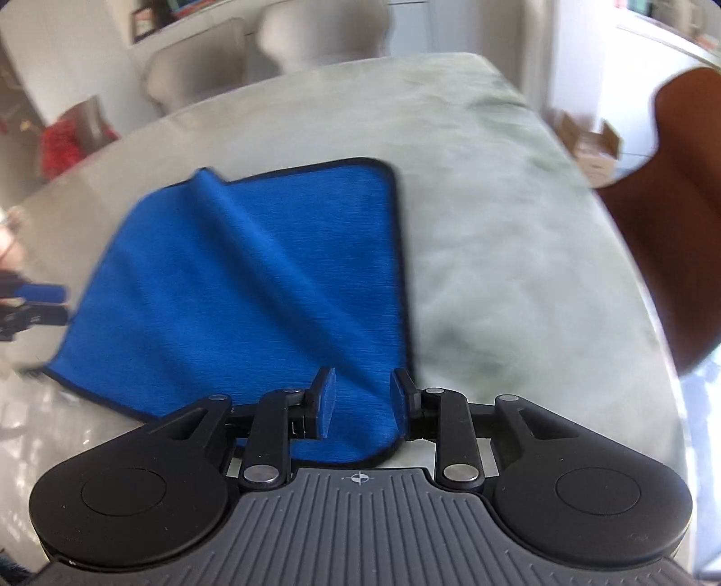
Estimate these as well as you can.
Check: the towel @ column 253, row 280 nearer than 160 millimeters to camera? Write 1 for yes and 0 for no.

0

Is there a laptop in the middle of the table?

No, there isn't.

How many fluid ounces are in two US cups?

16 fluid ounces

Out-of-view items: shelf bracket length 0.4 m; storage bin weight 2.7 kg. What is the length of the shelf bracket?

The shelf bracket is 0.4 m long.

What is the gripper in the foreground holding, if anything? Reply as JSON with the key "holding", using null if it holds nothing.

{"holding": null}

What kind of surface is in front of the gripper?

It is a pale table top with a marbled, stone-like look.

